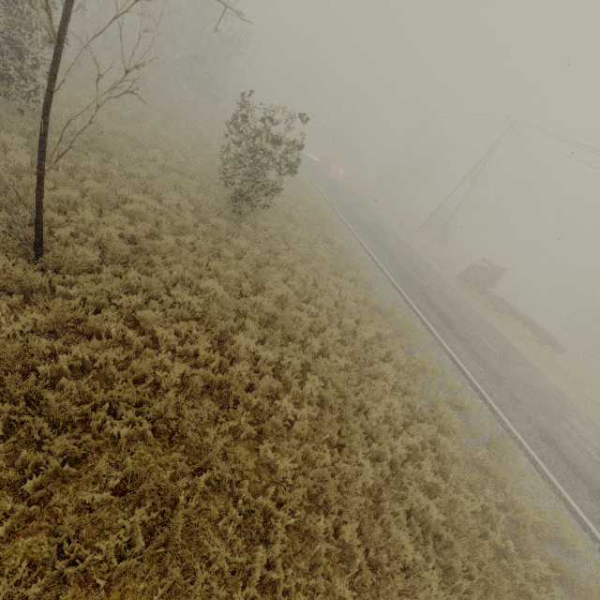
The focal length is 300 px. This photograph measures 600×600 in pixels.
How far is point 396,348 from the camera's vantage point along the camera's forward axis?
33.8 feet

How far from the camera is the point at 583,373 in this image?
18.1 metres

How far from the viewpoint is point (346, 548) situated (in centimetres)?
503

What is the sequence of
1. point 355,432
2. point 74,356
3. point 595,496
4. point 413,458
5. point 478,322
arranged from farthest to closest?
point 478,322 > point 595,496 > point 413,458 > point 355,432 > point 74,356

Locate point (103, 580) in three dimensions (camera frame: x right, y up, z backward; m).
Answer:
(-2.28, -3.26, -3.48)

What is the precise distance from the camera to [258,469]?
5.50 m

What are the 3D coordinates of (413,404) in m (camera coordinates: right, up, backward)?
(3.25, -2.98, -8.56)

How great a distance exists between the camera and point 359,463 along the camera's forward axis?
20.7 ft

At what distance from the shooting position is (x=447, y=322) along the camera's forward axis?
1466cm

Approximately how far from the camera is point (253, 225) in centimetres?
1380

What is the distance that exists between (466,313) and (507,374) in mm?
4775

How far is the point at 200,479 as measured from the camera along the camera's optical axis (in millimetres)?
4875

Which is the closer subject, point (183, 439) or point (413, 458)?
point (183, 439)

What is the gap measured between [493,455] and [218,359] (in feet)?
25.9

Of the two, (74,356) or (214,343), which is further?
(214,343)

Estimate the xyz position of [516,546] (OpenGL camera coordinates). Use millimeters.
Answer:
(4688, -5338, -6508)

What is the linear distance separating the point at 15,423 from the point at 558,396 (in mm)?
18532

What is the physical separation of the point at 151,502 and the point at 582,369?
2394 cm

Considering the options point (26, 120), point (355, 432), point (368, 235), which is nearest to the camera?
point (355, 432)

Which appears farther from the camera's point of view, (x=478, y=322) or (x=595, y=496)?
(x=478, y=322)

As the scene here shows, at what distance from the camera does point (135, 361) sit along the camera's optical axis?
18.5 ft

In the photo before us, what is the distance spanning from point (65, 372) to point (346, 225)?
1886 cm
